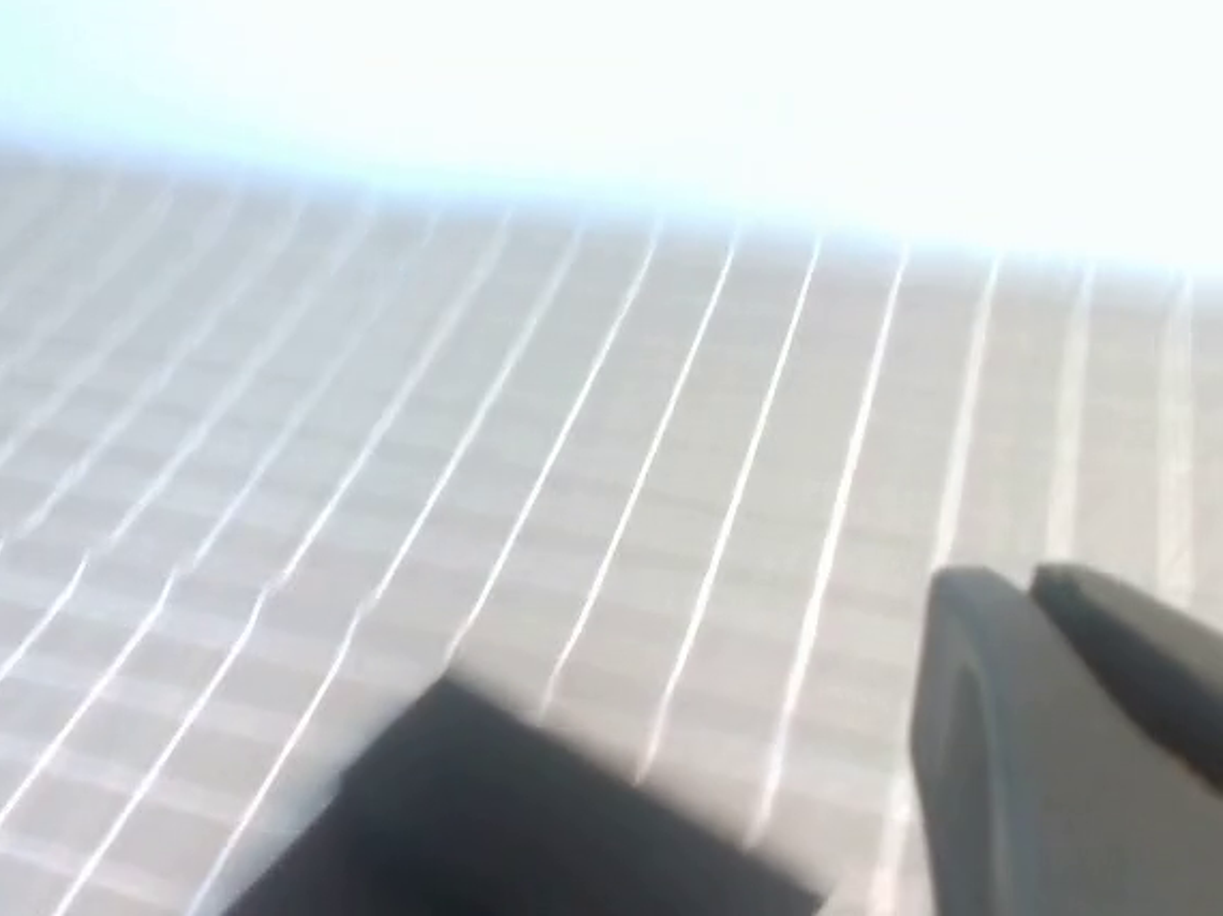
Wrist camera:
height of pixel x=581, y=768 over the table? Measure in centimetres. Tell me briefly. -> Relative to the table, the height of pixel x=581, y=768 is 3.8 centimeters.
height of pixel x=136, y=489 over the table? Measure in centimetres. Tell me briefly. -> Relative to the table, the height of pixel x=136, y=489 is 0.0 centimeters.
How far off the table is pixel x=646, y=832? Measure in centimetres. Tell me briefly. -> Measured up from the table, pixel x=646, y=832 is at 3.8 centimeters.
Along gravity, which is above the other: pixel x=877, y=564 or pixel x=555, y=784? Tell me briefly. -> The one that's higher is pixel x=555, y=784.
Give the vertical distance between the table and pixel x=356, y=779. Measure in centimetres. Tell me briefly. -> Pixel x=356, y=779 is 3.9 centimeters above the table.
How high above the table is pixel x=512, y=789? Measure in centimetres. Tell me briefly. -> Relative to the table, the height of pixel x=512, y=789 is 3.9 centimeters.
